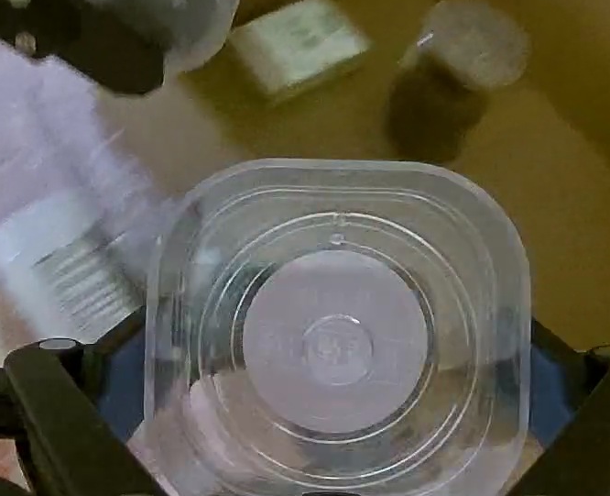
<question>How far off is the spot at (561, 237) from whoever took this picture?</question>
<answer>33.1cm</answer>
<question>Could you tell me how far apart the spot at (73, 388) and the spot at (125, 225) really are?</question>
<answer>21.5cm</answer>
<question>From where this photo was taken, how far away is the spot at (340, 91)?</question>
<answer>34.8cm</answer>
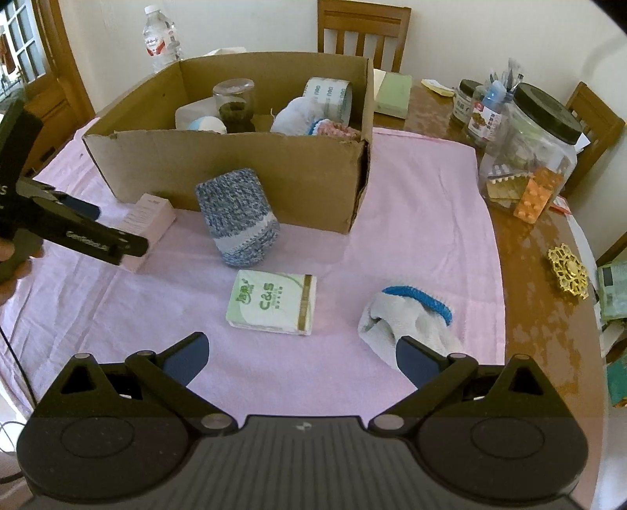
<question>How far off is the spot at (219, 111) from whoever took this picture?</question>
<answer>30.8cm</answer>
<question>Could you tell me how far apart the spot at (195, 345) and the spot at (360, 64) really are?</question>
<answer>36.2cm</answer>
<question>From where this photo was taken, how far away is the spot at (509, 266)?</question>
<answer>25.6cm</answer>
